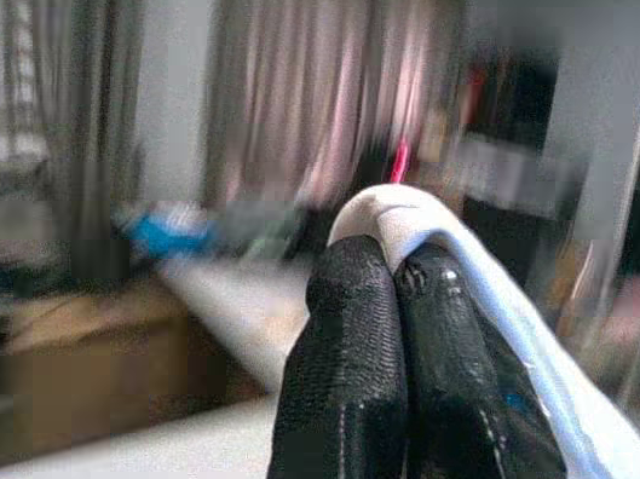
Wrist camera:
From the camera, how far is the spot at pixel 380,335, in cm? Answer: 6.5
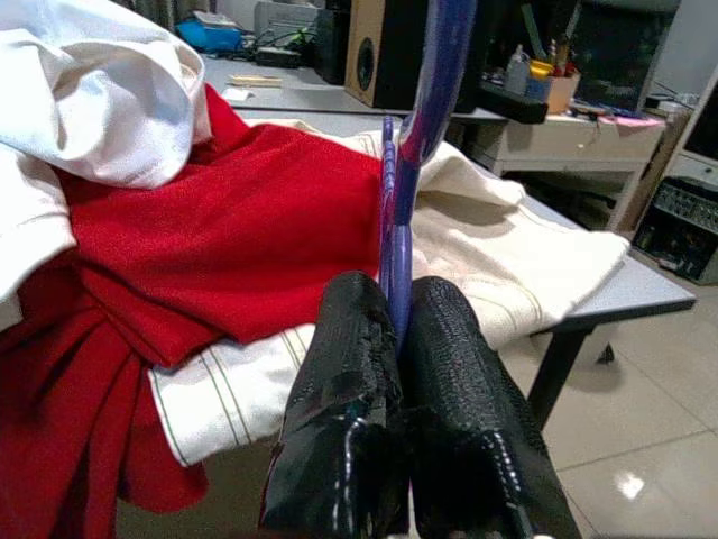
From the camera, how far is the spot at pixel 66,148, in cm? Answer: 23.3
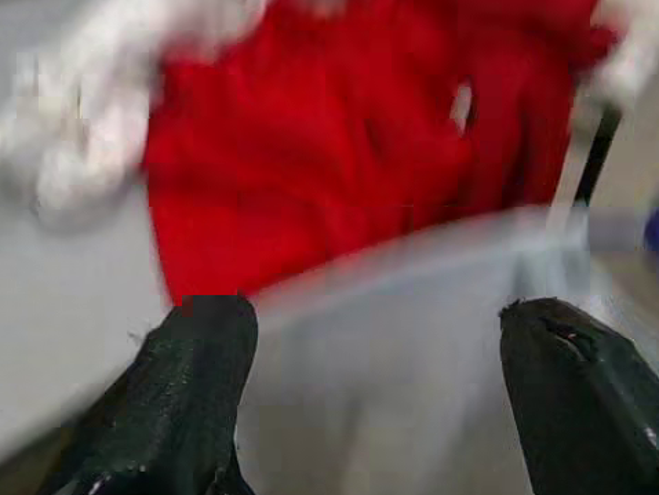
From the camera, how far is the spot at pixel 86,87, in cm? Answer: 41.4
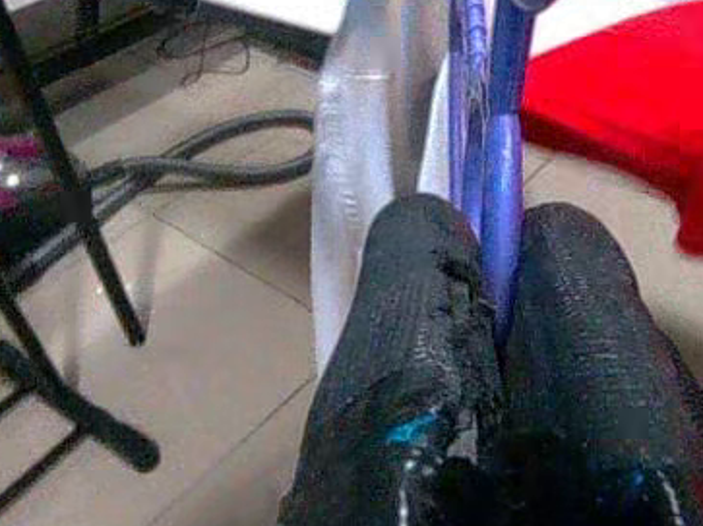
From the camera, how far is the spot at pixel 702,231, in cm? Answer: 31.6
